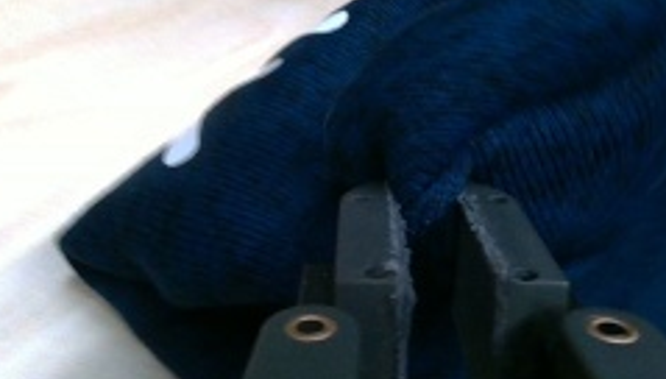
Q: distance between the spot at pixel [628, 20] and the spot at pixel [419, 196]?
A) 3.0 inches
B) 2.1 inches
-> B
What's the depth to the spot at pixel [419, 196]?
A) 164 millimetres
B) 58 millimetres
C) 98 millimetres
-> C
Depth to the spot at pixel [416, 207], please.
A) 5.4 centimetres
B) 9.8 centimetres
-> B
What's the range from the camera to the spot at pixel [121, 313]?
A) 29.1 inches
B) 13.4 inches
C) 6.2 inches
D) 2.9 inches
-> C
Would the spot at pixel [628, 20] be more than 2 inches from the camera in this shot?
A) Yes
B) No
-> A
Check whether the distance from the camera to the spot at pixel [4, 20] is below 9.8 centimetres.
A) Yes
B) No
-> B
